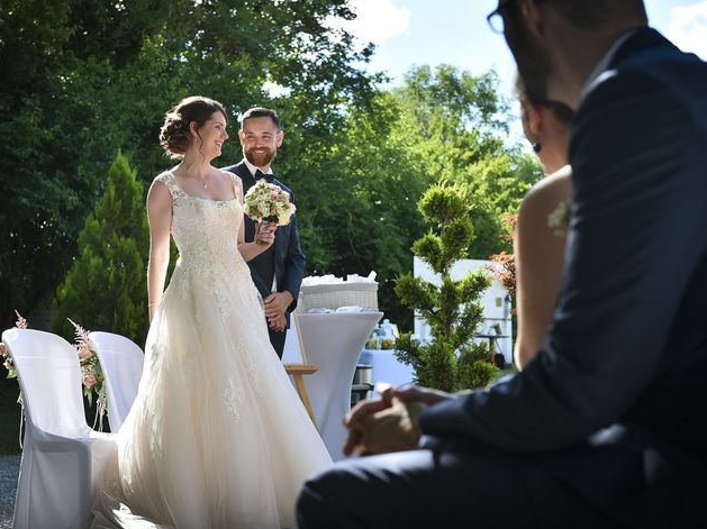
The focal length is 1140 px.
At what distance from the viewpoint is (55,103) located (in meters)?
19.6

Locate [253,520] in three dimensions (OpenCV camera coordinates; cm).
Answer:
(-50, 129, 572)

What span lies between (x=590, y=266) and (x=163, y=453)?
187 inches

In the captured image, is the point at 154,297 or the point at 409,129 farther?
the point at 409,129

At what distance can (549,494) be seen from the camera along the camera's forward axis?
139 cm

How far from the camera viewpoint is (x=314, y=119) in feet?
86.3

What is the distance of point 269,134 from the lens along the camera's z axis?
7356 millimetres

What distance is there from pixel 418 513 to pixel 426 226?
34445mm

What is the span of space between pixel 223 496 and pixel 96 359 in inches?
68.5

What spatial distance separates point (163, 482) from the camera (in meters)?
5.77

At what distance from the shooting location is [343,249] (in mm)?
31656

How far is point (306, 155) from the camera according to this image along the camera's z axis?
26.8 m

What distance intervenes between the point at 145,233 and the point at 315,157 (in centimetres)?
1222

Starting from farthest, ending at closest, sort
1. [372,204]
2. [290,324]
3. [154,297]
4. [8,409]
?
[372,204]
[8,409]
[290,324]
[154,297]

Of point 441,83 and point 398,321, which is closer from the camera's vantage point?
point 398,321

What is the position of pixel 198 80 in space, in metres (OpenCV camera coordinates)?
(-3.09, -3.67, 22.69)

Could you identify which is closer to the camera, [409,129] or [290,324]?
[290,324]

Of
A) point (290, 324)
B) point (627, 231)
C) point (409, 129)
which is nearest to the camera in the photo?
point (627, 231)

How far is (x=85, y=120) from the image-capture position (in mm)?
19836

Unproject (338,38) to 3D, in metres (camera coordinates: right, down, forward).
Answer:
(-0.33, -5.16, 26.04)

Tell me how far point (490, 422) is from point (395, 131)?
1647 inches

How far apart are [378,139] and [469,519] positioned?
2989 cm

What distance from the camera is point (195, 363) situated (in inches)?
237
